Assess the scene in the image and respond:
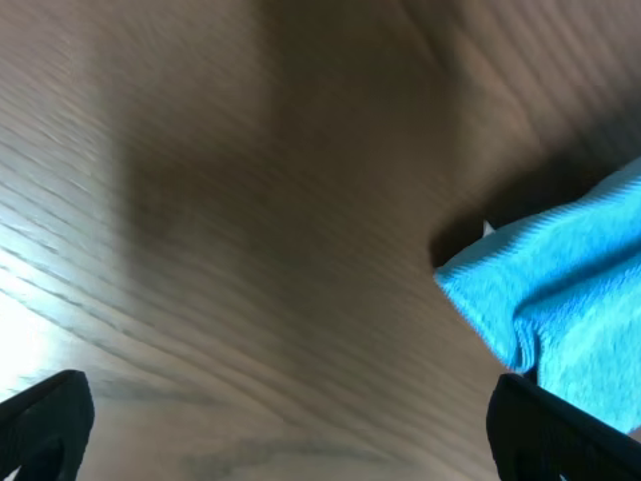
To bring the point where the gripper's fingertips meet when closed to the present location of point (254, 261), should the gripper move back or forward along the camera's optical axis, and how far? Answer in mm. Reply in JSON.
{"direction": "forward", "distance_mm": 91}

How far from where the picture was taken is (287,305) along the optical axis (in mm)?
196

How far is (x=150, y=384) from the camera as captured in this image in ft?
0.582

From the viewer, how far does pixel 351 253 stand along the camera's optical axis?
20.4 centimetres

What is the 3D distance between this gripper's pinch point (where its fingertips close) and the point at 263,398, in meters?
0.114

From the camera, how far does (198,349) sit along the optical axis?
0.600 ft

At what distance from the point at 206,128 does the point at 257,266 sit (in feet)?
0.200

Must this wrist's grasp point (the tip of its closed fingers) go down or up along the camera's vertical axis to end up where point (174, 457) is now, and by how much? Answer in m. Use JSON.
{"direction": "down", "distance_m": 0.063}

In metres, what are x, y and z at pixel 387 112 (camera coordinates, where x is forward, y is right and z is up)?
(0.198, 0.030, 0.057)

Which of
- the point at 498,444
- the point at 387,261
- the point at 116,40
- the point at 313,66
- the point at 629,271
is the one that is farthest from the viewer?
the point at 629,271

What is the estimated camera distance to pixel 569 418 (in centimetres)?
7.5

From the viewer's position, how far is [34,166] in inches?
5.74

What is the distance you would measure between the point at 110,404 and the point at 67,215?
0.079 meters

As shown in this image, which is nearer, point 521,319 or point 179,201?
point 179,201

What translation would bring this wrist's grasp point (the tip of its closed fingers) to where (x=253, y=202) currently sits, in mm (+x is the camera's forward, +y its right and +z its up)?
(86, -20, 50)

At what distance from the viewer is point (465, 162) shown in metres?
0.221

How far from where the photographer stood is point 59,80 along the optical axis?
0.474 ft

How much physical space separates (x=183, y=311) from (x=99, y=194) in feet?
0.189

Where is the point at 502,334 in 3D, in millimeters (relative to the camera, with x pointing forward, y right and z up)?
(246, 99, -52)

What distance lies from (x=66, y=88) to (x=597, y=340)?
0.318 m

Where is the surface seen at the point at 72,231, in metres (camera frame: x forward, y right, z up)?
(0.155, -0.093, 0.003)

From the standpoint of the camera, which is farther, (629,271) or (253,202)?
(629,271)

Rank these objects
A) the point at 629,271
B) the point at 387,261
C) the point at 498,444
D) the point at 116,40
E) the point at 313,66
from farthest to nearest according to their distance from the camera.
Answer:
the point at 629,271
the point at 387,261
the point at 313,66
the point at 116,40
the point at 498,444

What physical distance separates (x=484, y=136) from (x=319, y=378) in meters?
0.144

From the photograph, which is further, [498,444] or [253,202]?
[253,202]

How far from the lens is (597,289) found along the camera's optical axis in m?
0.261

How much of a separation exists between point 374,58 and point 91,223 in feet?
0.446
